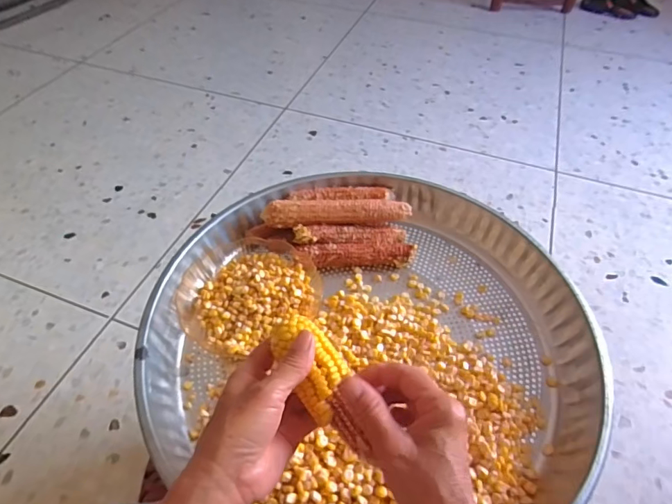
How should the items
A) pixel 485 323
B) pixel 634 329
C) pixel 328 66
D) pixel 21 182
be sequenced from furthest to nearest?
pixel 328 66
pixel 21 182
pixel 634 329
pixel 485 323

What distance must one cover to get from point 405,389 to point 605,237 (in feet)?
3.544

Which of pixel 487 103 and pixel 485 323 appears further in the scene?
pixel 487 103

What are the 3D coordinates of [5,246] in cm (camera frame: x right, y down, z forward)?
(-82.2, -1.3, 108.6)

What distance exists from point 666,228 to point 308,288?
1124 mm

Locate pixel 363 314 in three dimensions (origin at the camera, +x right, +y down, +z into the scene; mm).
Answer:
(33, 78, 551)

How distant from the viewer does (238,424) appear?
29.2 cm

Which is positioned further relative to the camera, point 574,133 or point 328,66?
point 328,66

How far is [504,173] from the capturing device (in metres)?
1.326

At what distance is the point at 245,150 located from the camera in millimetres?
1353

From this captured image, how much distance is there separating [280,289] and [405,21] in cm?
192.9

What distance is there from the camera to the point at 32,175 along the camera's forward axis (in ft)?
4.114

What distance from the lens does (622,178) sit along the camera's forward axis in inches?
52.28

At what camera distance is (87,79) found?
161.8 centimetres

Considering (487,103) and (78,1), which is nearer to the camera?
(487,103)

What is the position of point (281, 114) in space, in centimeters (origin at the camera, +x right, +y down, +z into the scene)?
(-18.5, -47.0, 149.3)

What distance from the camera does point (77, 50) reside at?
5.741 feet

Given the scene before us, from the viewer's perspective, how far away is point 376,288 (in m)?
0.595

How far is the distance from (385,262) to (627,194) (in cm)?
104.3

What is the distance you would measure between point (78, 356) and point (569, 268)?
1127 millimetres

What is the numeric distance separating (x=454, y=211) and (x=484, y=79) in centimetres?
127.0

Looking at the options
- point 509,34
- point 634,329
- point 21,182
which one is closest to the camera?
point 634,329

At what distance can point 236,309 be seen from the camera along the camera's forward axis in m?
0.541
